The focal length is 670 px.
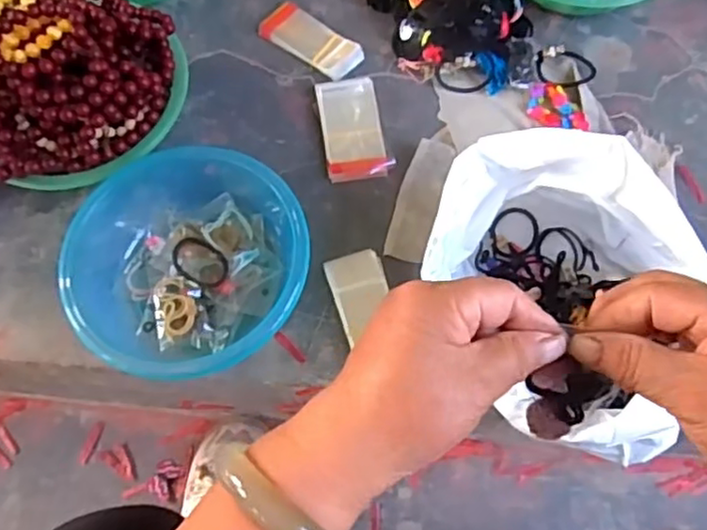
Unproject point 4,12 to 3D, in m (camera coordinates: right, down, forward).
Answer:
(-0.342, -0.249, 0.652)

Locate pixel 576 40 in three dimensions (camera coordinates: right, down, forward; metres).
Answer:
(0.273, -0.274, 0.789)

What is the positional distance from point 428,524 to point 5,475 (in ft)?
1.63

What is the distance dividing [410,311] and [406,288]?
1.1 cm

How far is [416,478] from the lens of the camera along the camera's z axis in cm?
78.4

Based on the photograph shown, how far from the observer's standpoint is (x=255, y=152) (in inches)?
29.44

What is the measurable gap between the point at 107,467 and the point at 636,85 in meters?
0.77

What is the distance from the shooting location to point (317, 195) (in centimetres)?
72.3

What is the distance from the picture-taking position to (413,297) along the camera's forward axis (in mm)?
281

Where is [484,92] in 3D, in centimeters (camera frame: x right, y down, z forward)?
(15.3, -20.1, 75.7)

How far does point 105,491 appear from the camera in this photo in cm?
80.7

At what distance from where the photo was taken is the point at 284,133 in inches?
29.67

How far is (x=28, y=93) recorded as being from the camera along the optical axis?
0.63 meters

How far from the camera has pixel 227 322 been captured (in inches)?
26.23

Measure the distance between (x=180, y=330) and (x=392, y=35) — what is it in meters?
0.43

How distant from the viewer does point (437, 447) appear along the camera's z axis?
0.886ft

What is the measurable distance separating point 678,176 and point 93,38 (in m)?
0.62

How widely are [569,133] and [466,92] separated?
0.22m
